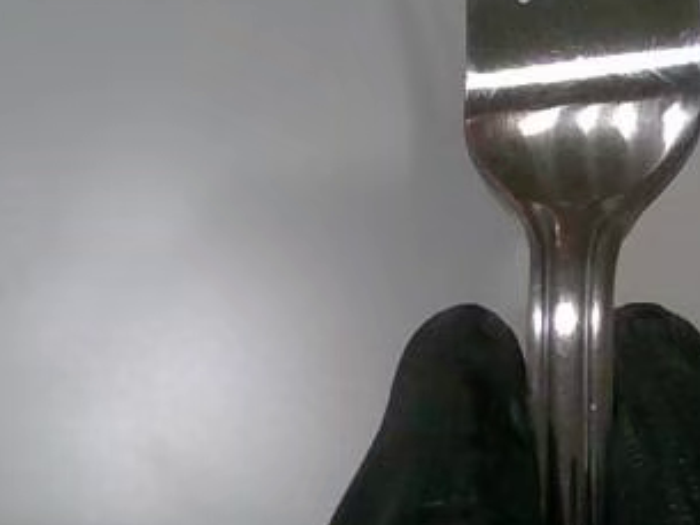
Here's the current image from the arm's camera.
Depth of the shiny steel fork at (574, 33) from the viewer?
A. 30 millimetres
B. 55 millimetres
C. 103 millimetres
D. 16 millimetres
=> C
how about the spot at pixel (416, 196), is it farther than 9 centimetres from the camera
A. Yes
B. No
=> A
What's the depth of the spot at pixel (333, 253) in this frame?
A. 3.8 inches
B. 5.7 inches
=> B
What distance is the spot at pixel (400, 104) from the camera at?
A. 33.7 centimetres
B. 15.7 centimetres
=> B
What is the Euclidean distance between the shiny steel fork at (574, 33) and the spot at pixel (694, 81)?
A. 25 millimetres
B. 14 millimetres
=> B
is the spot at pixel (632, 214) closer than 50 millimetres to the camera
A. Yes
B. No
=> B
